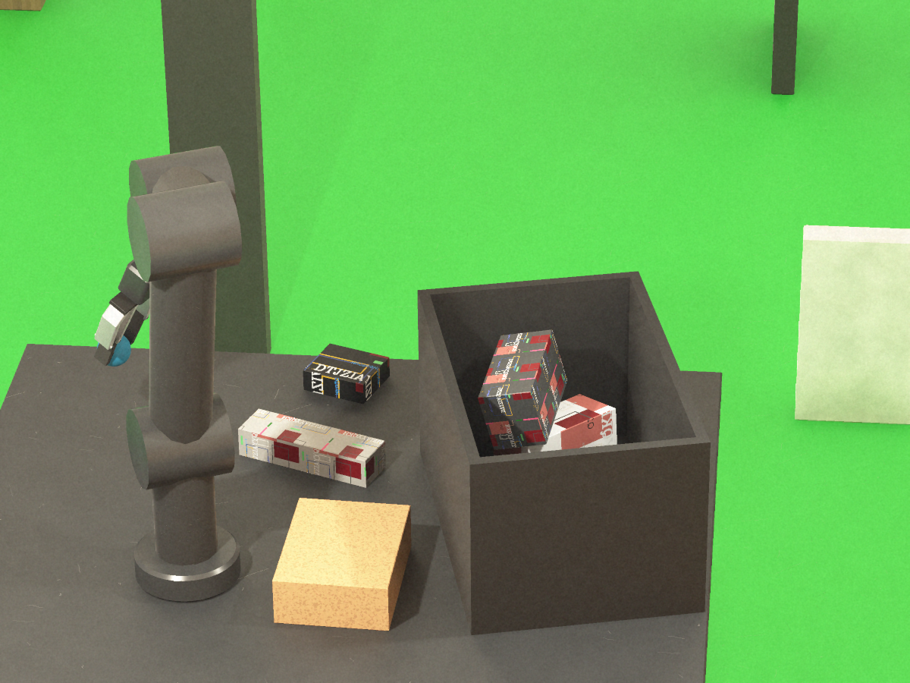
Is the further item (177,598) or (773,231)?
(773,231)

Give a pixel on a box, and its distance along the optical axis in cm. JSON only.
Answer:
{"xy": [522, 389], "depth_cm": 372.5}

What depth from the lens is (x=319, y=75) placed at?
21.391 ft

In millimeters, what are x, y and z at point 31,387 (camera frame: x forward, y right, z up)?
(4107, -520, -56)

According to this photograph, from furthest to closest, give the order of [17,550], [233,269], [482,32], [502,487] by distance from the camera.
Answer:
1. [482,32]
2. [233,269]
3. [17,550]
4. [502,487]

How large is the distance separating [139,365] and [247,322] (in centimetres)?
138.8

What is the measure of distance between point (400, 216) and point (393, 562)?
7.851 feet

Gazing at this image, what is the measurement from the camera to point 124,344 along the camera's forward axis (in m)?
3.900

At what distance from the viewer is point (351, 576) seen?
143.58 inches

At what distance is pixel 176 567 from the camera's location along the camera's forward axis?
12.152 feet

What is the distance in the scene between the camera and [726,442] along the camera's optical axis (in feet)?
17.542

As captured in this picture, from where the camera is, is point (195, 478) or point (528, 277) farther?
point (528, 277)

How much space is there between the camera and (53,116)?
20.923 feet

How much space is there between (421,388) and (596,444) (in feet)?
0.729

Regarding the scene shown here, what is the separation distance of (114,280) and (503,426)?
7.155 ft

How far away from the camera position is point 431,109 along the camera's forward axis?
6.386 meters

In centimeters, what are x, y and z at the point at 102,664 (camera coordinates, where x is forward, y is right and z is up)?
(360.7, -38.0, -34.8)

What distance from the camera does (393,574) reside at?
3667mm
